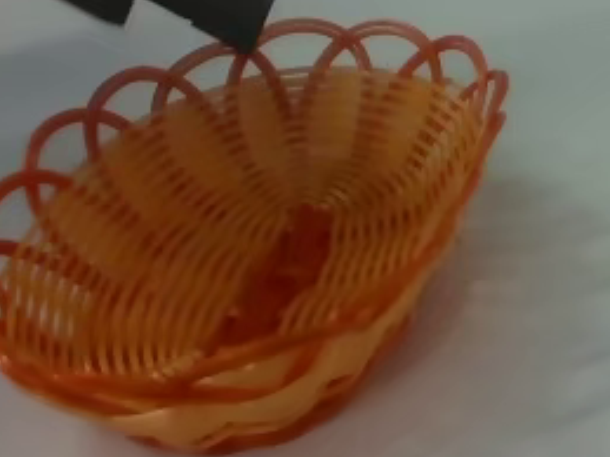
distance camera to point (524, 305) (cm): 37.1
distance camera to point (545, 3) (cm): 54.8
distance camera to point (406, 347) (cm): 36.2
distance camera to point (333, 88) (cm): 40.7
distance camera to point (592, 182) (cm): 42.1
distance camera to point (314, 48) (cm): 53.4
point (27, 97) distance from lens (cm): 53.5
